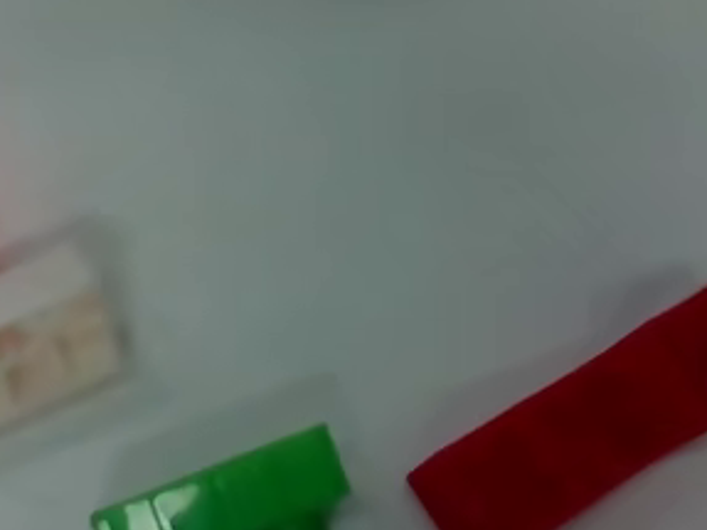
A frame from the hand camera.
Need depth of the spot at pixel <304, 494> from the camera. 7.4in
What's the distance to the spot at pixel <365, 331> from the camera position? 8.1in
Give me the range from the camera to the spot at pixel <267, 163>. 8.3in
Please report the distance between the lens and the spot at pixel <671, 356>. 8.0in
